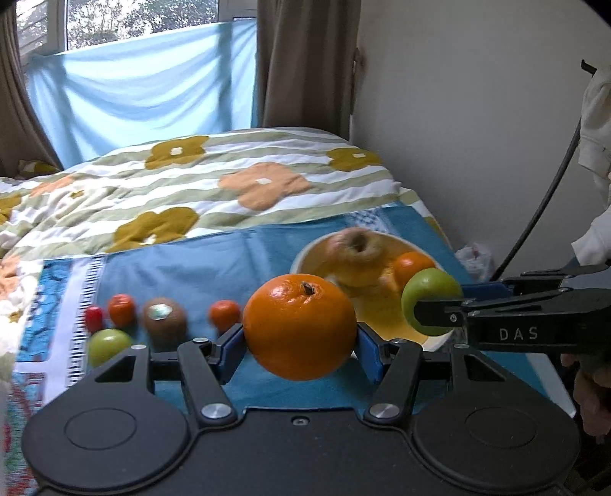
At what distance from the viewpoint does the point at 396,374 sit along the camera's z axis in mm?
79

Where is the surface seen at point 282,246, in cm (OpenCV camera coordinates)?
(-2.5, -2.6, 40.9)

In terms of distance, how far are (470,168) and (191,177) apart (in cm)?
97.9

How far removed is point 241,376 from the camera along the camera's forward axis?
266mm

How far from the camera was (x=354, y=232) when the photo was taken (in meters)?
0.329

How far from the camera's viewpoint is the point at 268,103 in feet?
4.307

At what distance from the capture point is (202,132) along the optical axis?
1.435m

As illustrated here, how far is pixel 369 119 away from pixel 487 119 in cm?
69.6

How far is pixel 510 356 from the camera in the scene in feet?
0.914

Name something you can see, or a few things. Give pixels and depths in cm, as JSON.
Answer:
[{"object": "teal cloth", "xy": [214, 263], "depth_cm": 37.6}]

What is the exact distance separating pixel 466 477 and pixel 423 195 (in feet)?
3.950

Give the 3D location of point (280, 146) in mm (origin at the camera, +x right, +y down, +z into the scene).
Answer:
(-82, -487, 1102)

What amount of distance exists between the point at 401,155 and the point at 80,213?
1303 mm

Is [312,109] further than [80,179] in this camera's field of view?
Yes

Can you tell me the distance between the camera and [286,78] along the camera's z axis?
1218 mm

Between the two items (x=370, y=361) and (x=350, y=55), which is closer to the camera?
(x=370, y=361)

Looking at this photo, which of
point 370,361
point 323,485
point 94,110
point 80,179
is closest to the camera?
point 323,485

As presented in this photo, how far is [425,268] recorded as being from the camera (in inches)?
12.88
